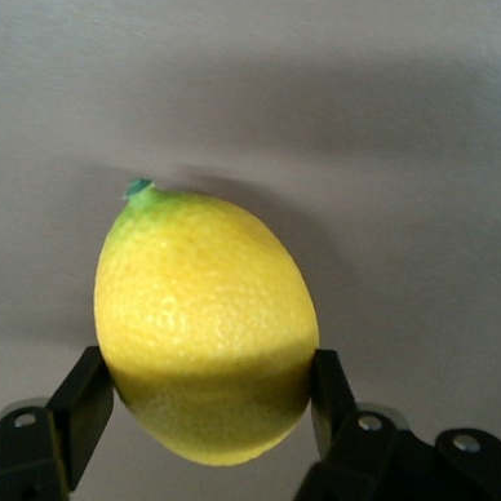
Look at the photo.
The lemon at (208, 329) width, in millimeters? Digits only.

59

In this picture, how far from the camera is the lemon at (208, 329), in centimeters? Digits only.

11.6

